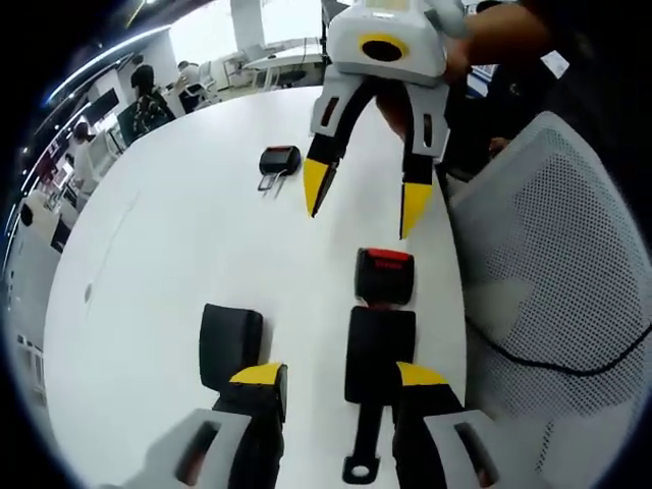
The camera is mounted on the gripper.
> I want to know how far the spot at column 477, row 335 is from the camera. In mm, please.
About 176 mm
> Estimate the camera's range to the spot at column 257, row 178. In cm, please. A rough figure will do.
About 27 cm
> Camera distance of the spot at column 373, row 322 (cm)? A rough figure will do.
About 15 cm
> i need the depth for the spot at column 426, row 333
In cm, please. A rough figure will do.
About 17 cm
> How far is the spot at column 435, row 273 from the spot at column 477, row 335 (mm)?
About 81 mm
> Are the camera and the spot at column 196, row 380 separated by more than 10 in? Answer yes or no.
No
